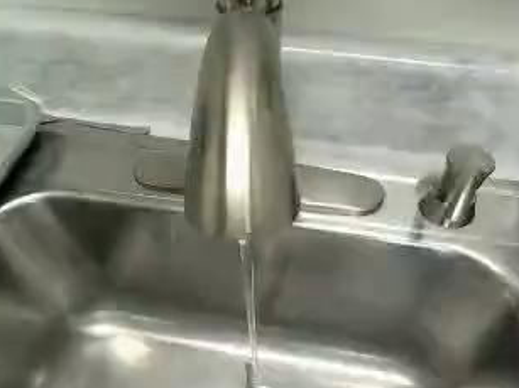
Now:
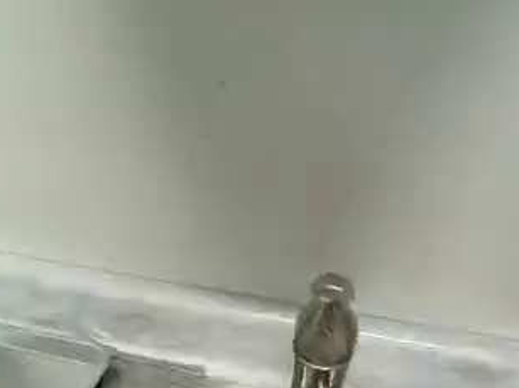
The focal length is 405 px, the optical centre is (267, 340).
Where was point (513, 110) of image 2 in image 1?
out of view
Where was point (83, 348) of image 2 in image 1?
[10, 107]
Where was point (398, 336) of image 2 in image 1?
[344, 49]
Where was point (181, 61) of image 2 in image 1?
out of view
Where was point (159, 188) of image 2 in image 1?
out of view
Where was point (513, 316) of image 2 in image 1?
[463, 8]
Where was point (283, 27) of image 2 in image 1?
out of view
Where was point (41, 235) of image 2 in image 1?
out of view
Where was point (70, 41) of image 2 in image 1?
out of view
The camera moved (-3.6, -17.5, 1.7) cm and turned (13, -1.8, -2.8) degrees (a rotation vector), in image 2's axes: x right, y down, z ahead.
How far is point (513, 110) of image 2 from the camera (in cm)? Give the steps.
Same point in image 1: out of view, so can't triangulate
Depth ≈ 25.8 cm
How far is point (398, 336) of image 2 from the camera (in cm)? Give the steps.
Same point in image 1: (344, 49)
Lens distortion: small
With the camera's turn undone = (344, 49) rotated by (-13, 1.8, 2.8) degrees = (358, 173)
Disparity in y = 173 - 336 = -163 px
Pixels from centre = 173 - 340 = -167 px
Depth = (focal length × move down - pixels from centre × move ahead) / disparity = (405 × (-17.5) - (-167) × 1.7) / (-163) = (-7087.5 - (-283.9)) / (-163) = -6803.6 / (-163) = 41.7 cm
